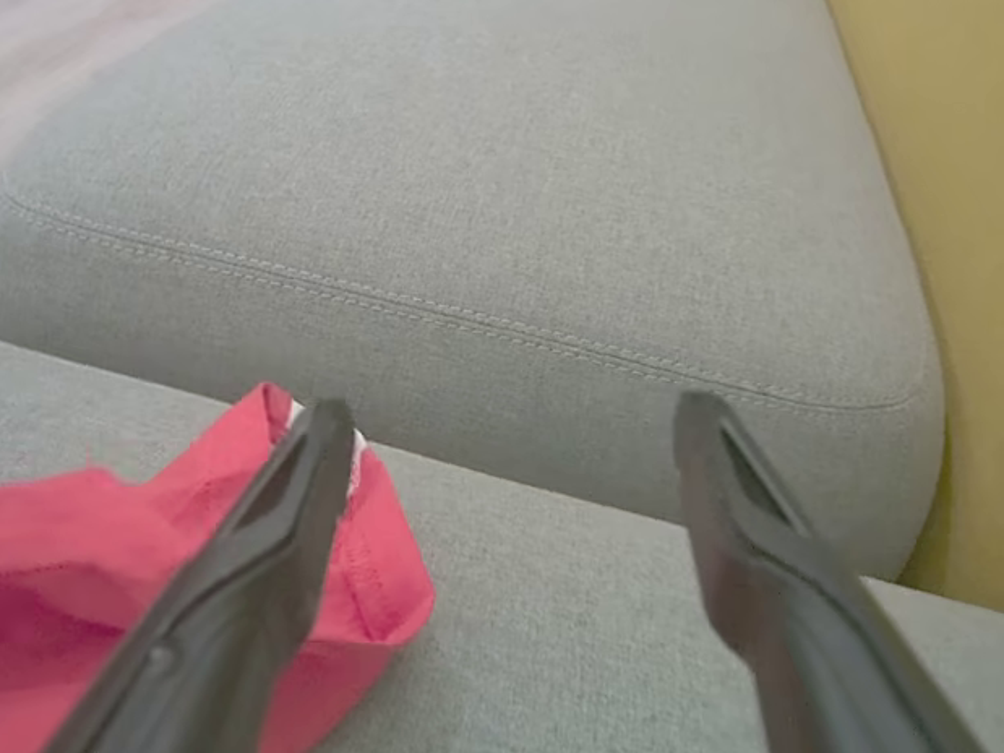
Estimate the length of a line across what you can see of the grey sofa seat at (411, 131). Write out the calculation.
Physical size ≈ 50.4 cm
Edges: (130, 56), (913, 266)
Size in the image = √((913 − 130)² + (266 − 56)²) = 811 px
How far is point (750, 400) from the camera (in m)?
0.388
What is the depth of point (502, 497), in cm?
27.2
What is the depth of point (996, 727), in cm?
22.6
